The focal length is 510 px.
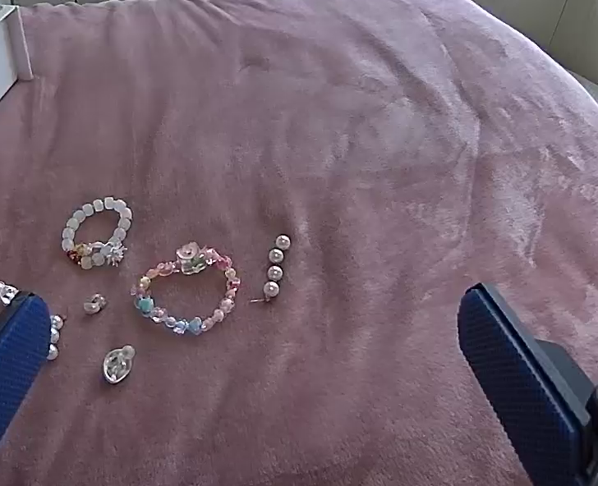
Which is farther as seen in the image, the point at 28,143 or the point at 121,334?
the point at 28,143

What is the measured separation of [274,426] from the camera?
0.305m

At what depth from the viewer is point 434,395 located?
312 mm

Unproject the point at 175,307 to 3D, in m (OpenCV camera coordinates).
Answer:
(-0.090, 0.050, 0.366)

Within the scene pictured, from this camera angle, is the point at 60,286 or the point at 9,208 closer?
the point at 60,286

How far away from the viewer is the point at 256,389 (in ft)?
1.067

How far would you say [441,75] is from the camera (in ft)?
1.917

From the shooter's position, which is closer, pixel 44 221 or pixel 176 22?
pixel 44 221

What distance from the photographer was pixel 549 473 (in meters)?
0.080

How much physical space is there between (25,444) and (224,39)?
1.694 ft

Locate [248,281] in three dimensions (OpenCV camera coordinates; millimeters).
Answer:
(-38, 30, 389)

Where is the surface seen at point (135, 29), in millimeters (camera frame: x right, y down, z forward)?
(-215, -276, 594)

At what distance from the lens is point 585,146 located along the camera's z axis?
50.7 centimetres

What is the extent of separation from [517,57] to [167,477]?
0.649m

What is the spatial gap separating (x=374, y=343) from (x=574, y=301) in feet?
0.545

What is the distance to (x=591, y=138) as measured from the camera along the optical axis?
20.41 inches

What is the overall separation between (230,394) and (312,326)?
7.8cm

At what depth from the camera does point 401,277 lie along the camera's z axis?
0.394 m

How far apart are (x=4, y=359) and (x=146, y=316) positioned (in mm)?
273

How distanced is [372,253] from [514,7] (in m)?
1.404

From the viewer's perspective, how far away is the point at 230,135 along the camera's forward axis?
0.490 meters

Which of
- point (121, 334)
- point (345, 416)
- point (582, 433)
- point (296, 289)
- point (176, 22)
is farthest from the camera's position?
point (176, 22)

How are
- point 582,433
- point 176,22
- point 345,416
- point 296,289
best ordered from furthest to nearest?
point 176,22 > point 296,289 > point 345,416 > point 582,433
